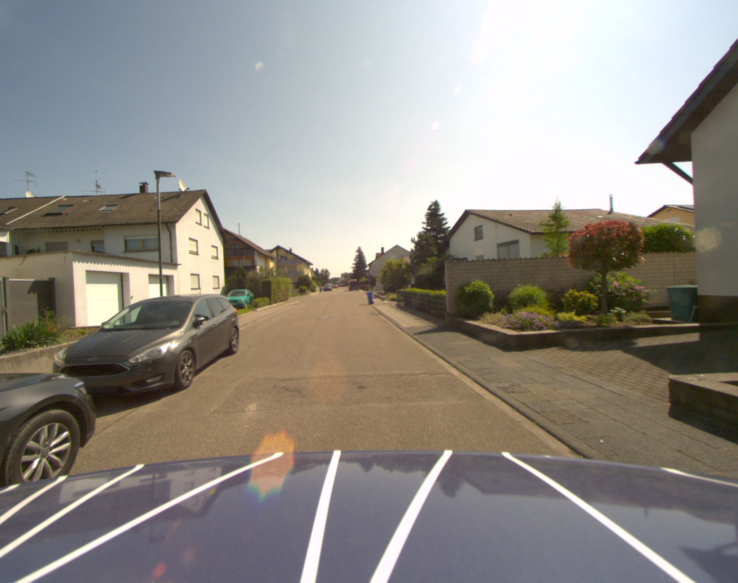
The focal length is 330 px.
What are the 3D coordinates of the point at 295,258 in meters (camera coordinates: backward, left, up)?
(-74.24, 17.46, 7.59)

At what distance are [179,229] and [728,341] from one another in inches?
1046

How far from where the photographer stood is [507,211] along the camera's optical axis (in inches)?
1206

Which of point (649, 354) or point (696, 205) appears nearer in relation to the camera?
point (649, 354)

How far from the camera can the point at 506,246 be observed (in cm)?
2590

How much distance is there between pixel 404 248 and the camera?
263 ft

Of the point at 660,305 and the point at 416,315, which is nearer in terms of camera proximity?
the point at 660,305

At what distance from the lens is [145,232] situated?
21917mm

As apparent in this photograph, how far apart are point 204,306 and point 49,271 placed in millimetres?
7598

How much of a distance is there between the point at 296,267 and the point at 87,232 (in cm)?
5200

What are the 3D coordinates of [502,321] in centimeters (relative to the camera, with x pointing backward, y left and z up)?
(-910, -347, -80)

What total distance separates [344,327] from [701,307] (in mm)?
9521

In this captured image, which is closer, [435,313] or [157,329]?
[157,329]

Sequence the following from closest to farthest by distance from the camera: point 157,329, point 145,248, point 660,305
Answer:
point 157,329, point 660,305, point 145,248

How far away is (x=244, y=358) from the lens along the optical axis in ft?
25.2

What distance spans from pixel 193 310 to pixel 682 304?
446 inches

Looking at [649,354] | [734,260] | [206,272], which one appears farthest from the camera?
[206,272]

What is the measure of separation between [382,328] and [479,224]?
2031cm

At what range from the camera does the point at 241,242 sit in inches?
1977

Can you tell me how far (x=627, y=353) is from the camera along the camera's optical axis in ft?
22.1

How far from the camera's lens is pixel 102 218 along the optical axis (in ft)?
72.4

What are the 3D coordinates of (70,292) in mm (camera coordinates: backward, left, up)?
(-9689, 9650, -39)

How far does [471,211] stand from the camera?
29.3 m
